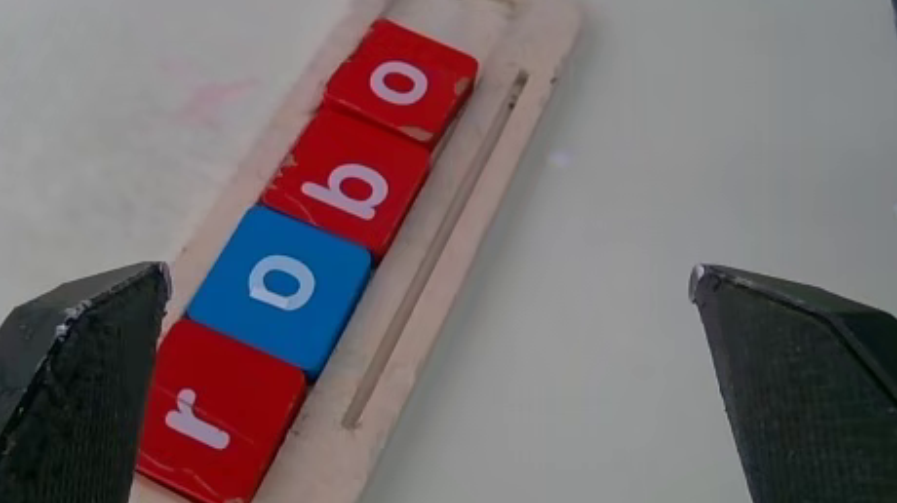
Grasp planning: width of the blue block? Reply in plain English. A gripper closing on the blue block needs an opening of about 32mm.
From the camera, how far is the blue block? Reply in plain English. Relative to the camera, the blue block sits at a depth of 168mm.
